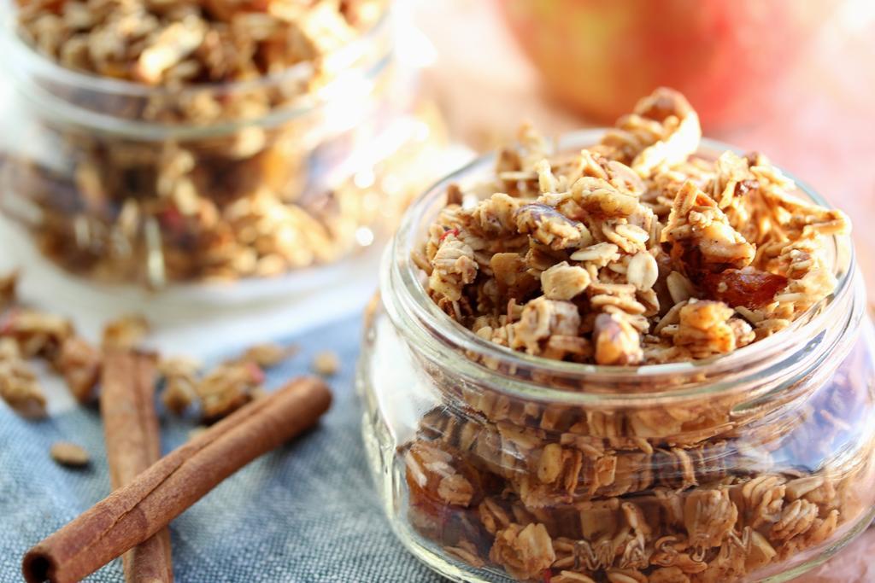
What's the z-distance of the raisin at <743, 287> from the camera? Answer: 29.6 centimetres
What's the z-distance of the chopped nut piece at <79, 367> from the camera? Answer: 38.4 centimetres
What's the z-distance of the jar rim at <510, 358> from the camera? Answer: 28.8 centimetres
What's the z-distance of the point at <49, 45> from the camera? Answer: 39.9 centimetres
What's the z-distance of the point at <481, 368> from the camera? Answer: 29.4 centimetres
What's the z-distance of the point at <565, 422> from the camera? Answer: 29.0 centimetres
